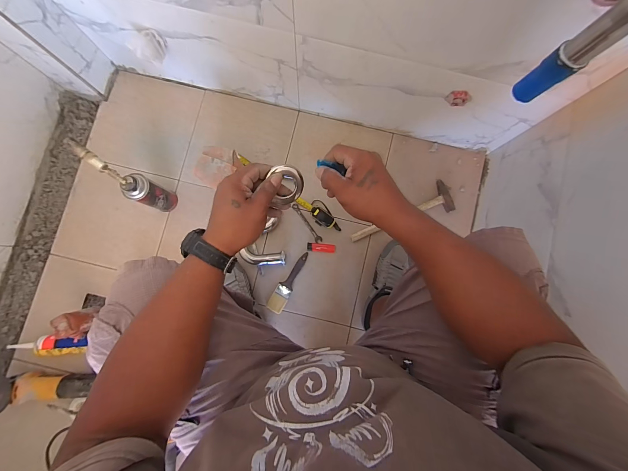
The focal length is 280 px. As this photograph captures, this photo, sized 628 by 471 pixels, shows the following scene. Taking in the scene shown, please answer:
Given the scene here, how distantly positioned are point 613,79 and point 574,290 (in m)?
0.387

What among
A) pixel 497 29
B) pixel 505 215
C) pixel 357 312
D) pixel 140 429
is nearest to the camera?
pixel 140 429

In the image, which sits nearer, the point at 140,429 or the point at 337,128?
the point at 140,429

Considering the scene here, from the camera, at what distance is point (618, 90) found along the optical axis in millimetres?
500

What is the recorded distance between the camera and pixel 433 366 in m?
0.406

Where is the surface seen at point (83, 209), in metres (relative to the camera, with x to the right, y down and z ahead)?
(-0.696, -0.077, 0.859)

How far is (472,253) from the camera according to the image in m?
0.328

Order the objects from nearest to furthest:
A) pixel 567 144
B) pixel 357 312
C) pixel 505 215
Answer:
pixel 567 144
pixel 505 215
pixel 357 312

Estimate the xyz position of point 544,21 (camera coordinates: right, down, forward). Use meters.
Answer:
(0.361, -0.337, 0.446)

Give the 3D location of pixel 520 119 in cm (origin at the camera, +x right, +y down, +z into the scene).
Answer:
(51.2, -28.6, 70.1)

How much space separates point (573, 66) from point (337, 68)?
46.5 cm

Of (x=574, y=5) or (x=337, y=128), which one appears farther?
(x=337, y=128)

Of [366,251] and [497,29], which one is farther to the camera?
[366,251]

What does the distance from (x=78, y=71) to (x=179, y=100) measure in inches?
9.86

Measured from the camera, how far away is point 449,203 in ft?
2.777

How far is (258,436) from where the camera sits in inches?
11.31

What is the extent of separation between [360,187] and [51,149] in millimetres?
1032

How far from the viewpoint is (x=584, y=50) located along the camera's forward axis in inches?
12.11

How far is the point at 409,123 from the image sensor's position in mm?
815

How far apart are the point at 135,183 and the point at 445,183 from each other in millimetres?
849

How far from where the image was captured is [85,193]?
0.860 metres

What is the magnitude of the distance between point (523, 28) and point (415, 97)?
0.855ft

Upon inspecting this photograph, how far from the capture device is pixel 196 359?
0.340 m
